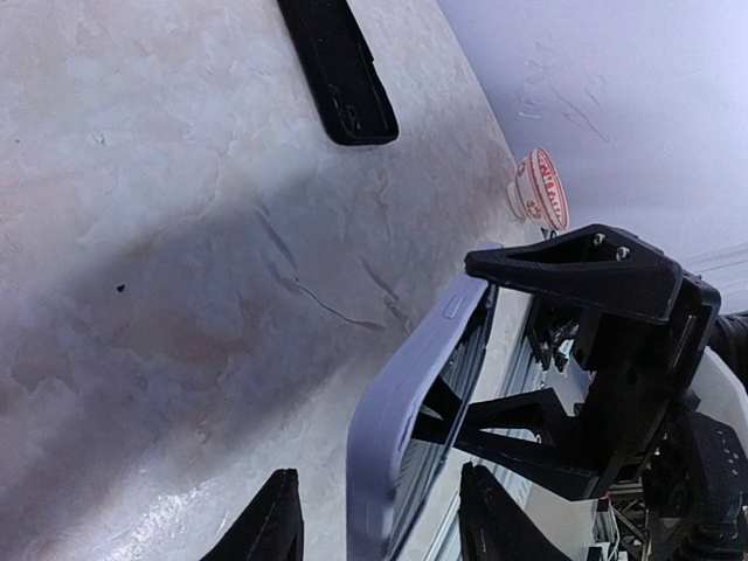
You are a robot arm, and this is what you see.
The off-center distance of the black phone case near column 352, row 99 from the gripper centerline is 1.6 centimetres left.
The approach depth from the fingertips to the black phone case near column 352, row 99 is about 23.9 centimetres.
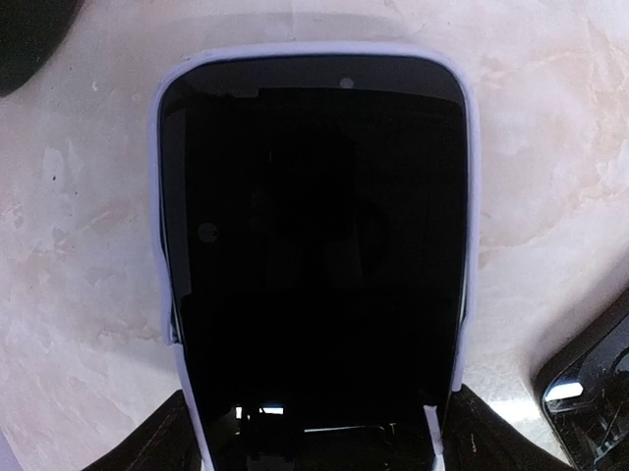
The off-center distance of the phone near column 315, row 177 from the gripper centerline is 0.1 centimetres left.
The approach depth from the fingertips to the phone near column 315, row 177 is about 1.7 centimetres.
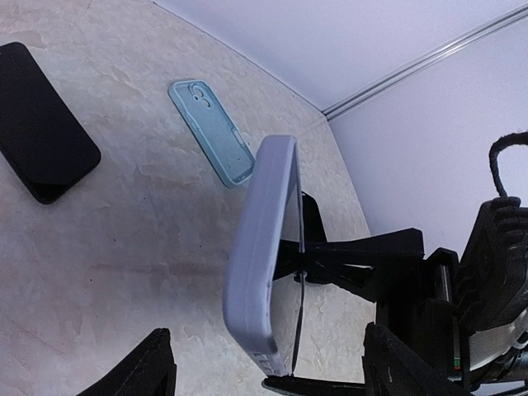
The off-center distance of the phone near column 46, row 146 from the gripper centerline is 16.6 centimetres left.
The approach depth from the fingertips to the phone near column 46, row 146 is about 11.3 centimetres.
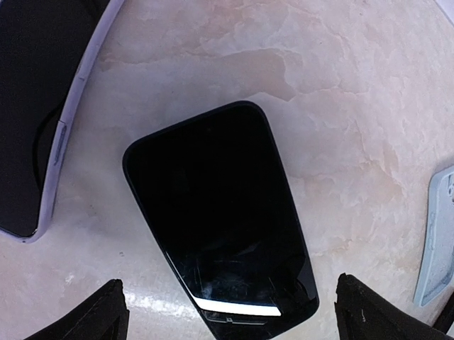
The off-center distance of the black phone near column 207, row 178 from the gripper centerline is 1.1 centimetres left.
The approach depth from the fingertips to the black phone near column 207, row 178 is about 4.1 centimetres.
